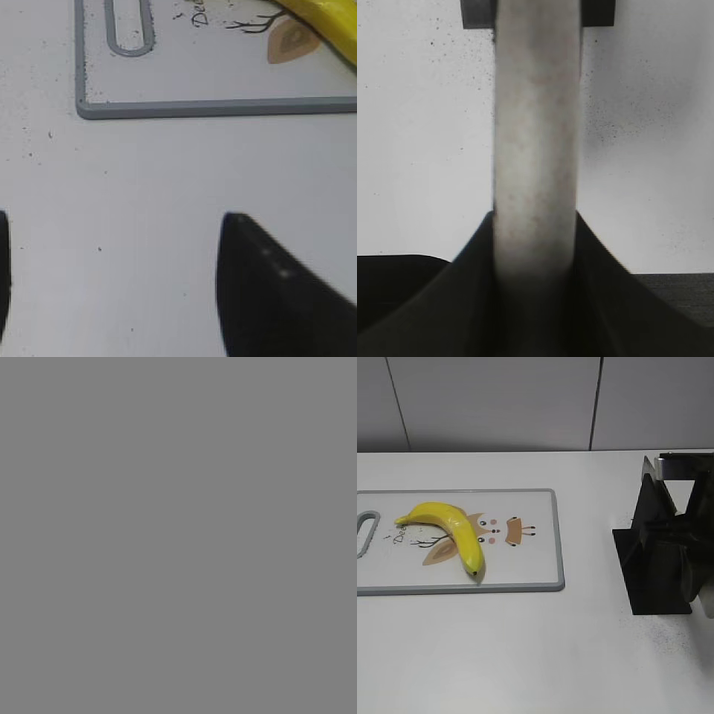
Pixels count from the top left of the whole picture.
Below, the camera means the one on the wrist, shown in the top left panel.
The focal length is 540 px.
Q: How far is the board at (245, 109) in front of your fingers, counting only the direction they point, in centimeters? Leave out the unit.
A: 28.5
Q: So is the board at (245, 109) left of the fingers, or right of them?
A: right
